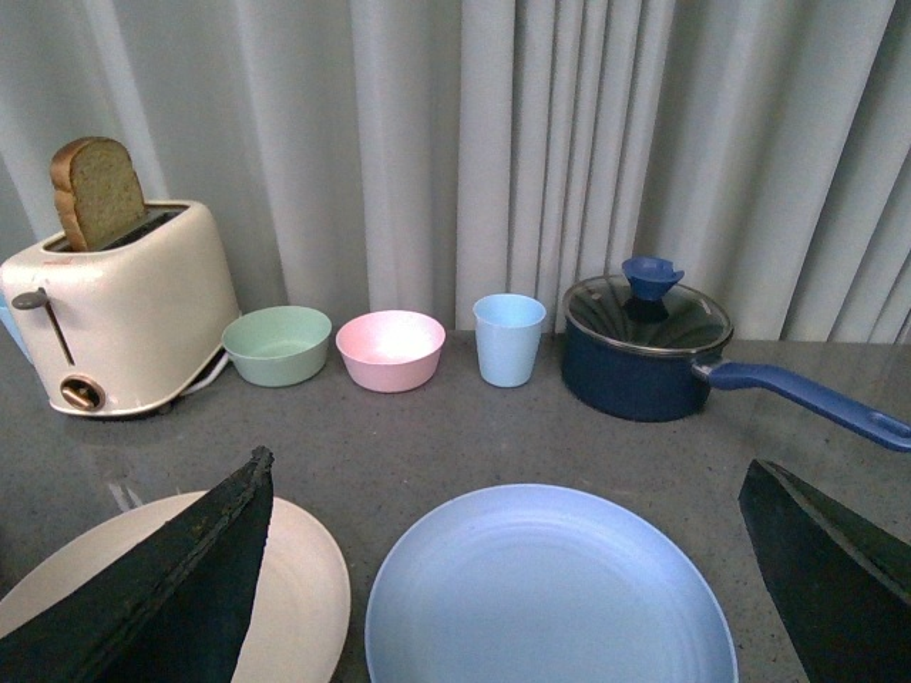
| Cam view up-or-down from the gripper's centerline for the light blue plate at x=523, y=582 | down |
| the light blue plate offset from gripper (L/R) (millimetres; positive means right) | 39 |
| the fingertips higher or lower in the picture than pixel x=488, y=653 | higher |
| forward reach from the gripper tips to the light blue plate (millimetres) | 188 |
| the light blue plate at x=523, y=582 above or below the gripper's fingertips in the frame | below |
